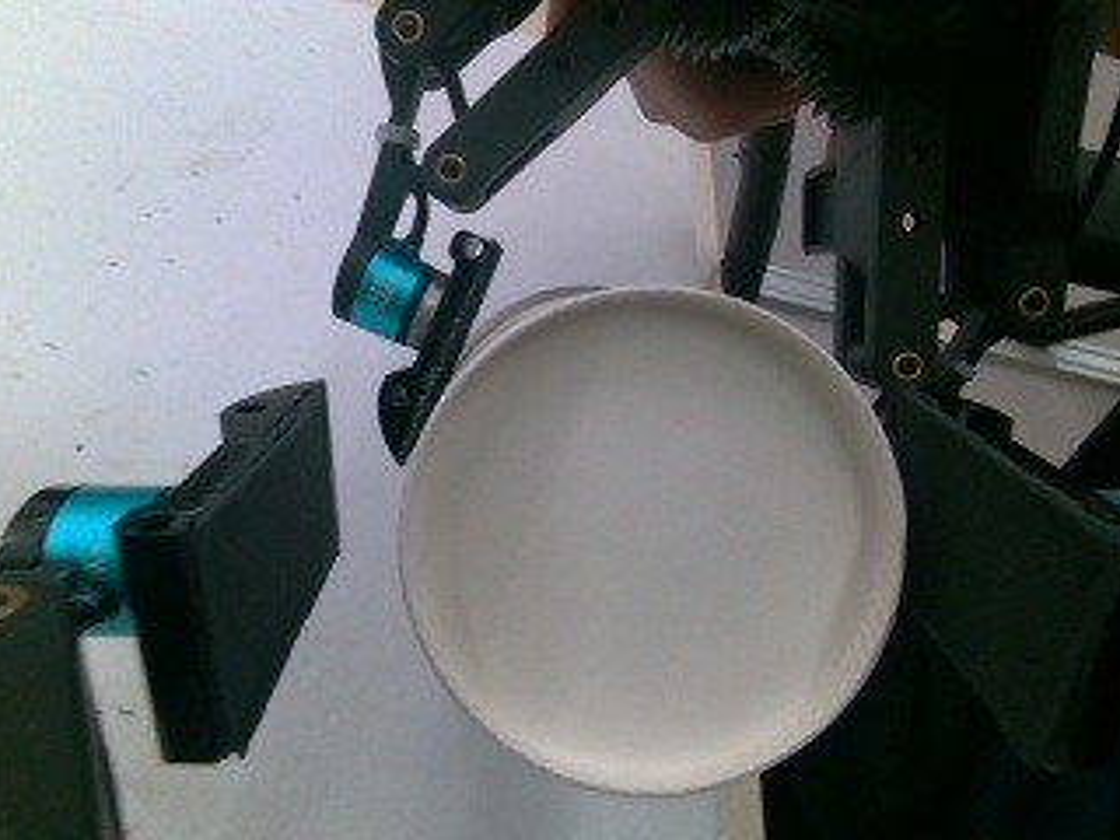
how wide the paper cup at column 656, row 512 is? 5.5 cm.
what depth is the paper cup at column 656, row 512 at 8.5 cm.
